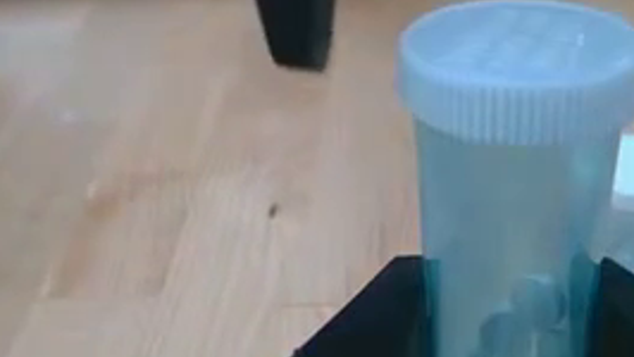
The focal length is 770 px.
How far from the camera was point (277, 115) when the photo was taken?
35.3cm

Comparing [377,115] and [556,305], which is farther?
[377,115]

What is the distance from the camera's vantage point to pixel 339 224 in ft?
0.981

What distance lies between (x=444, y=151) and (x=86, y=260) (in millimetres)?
253

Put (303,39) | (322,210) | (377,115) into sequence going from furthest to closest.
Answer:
(377,115), (322,210), (303,39)

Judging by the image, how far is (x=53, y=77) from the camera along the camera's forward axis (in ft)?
1.322

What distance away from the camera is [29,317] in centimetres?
29.3

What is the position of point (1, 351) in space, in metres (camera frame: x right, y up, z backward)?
(-0.106, -0.059, -0.285)

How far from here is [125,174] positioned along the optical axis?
341 millimetres

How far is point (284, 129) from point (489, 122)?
0.276 meters

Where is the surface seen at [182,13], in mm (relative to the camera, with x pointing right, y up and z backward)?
(-70, 90, -432)

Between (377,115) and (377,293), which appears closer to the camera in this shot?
(377,293)

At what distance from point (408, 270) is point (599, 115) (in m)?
0.038

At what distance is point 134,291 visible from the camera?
29.3cm

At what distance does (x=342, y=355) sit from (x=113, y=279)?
236 mm

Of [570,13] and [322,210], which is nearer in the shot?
[570,13]

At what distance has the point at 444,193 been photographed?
8.2 centimetres

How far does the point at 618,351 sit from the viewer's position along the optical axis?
0.271 feet

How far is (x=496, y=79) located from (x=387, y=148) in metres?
0.255

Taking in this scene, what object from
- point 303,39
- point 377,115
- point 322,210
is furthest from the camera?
point 377,115

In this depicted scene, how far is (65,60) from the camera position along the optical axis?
1.353ft

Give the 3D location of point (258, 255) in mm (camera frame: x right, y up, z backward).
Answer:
(-20, -29, -295)

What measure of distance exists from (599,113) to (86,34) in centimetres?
39.3
